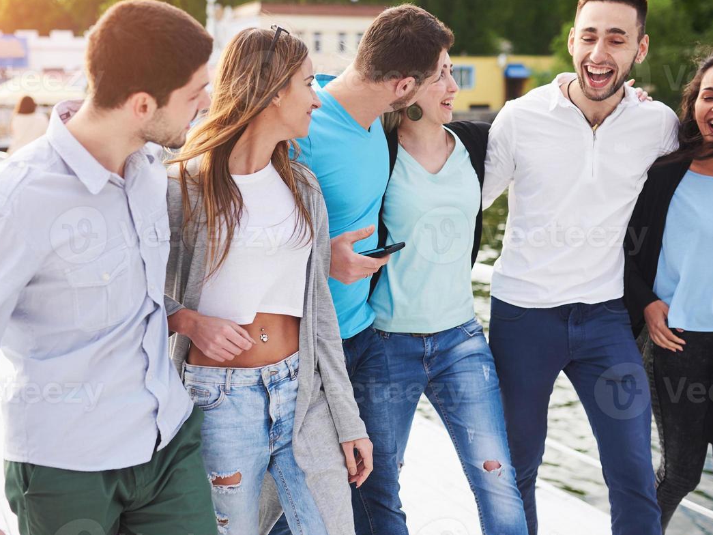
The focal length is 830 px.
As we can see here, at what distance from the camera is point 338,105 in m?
2.31

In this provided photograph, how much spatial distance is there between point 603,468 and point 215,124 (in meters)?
1.55

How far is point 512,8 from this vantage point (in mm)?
47814

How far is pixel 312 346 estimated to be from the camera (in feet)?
6.61

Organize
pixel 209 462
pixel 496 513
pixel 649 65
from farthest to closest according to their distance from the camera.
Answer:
pixel 649 65 > pixel 496 513 > pixel 209 462

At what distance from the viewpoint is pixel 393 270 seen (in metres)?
2.41

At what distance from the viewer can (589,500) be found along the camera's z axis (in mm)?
6044

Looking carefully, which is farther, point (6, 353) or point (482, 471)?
point (482, 471)

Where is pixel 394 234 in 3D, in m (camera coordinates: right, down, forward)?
(0.11, -0.10, 2.39)

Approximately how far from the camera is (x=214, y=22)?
111ft

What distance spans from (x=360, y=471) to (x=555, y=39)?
140 ft

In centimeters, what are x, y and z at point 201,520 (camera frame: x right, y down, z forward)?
(-33, 54, 176)

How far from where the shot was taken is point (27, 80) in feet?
65.2

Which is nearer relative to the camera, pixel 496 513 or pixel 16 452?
pixel 16 452

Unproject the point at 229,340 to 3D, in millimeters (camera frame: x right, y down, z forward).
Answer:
(-285, 163, 1848)

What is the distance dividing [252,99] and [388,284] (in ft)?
2.41

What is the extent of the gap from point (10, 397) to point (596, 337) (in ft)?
5.53

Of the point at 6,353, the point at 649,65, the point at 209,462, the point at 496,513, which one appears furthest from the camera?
the point at 649,65

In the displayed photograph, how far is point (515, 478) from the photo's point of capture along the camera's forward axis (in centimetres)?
252

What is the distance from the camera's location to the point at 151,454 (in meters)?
1.70

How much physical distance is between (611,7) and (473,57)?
41156mm

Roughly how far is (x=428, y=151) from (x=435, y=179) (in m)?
0.10

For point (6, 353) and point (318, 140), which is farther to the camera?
point (318, 140)
